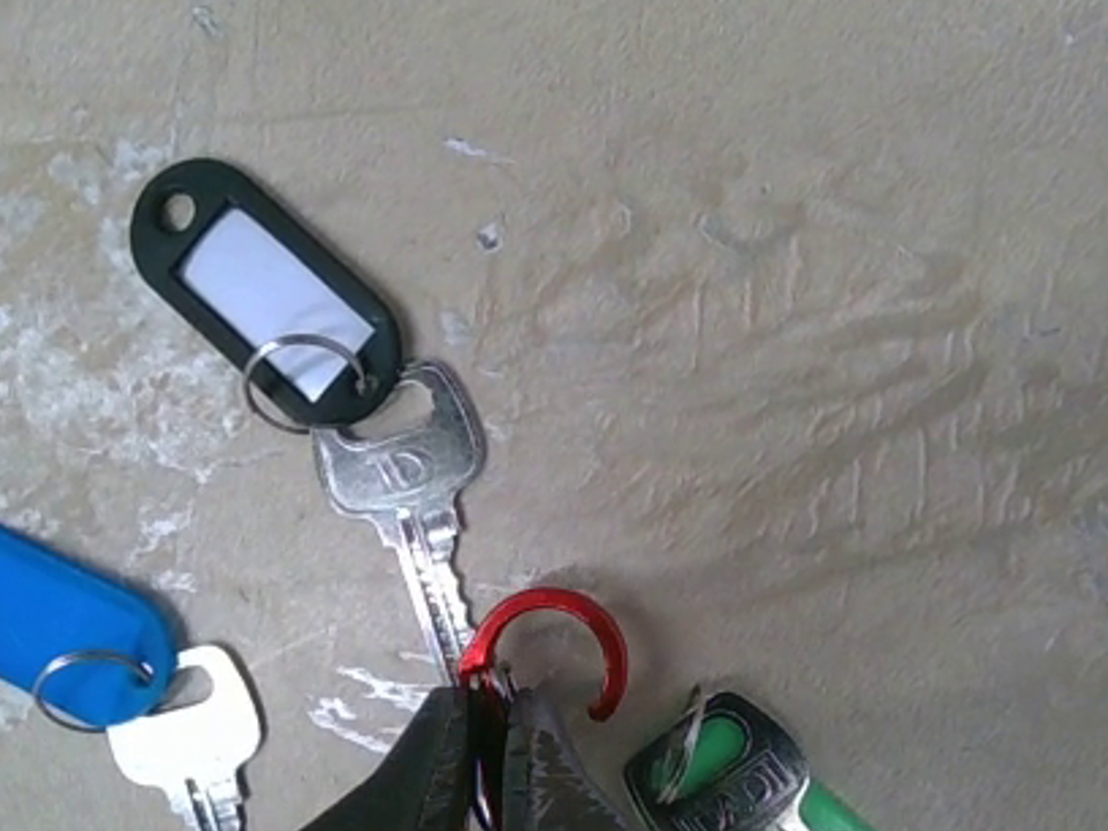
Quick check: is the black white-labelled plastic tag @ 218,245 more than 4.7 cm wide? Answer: No.
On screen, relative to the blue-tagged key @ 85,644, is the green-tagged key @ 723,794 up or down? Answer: Down.
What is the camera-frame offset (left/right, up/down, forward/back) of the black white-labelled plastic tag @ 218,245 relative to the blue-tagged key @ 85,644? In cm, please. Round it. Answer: Right: 2 cm, up: 6 cm and back: 1 cm.
